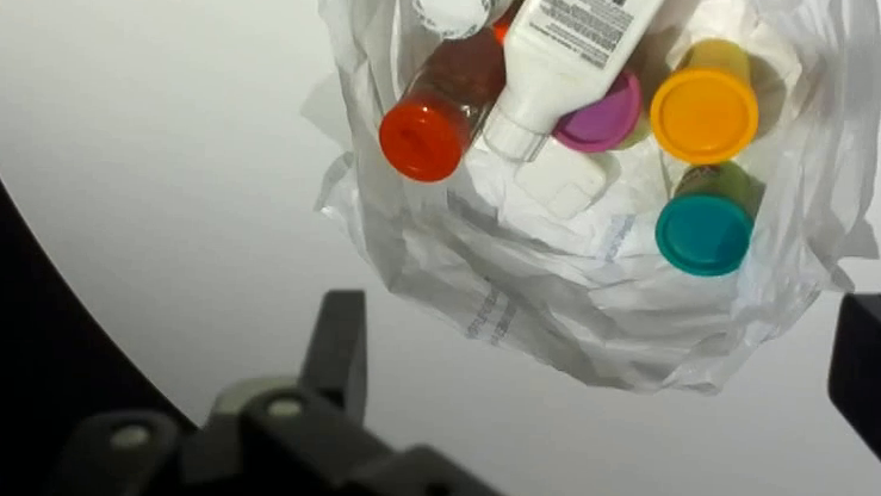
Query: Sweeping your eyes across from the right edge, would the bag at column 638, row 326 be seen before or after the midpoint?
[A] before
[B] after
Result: [A] before
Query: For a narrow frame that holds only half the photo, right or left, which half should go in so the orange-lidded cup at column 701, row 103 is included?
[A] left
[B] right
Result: [B] right
